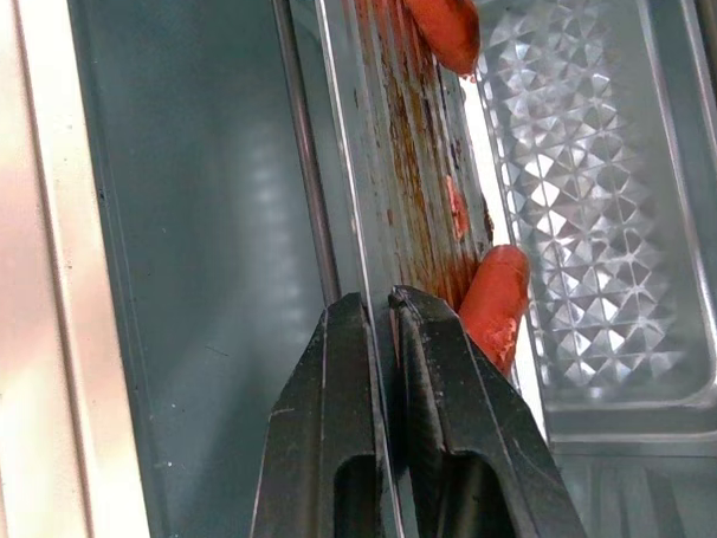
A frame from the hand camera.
Operator: How far away does the point at (298, 401) sit from the point where this was shot? [centimeters]
Robot: 6.5 cm.
Operator: distance from the tray @ (408, 160) to the point at (451, 342)? [centimeters]
Robot: 7.6 cm.
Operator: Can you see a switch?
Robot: No.
Operator: Hey, which is nearer the camera, the point at (278, 434) or the point at (496, 71)?
Robot: The point at (278, 434).
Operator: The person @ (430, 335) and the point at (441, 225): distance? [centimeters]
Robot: Person not found.
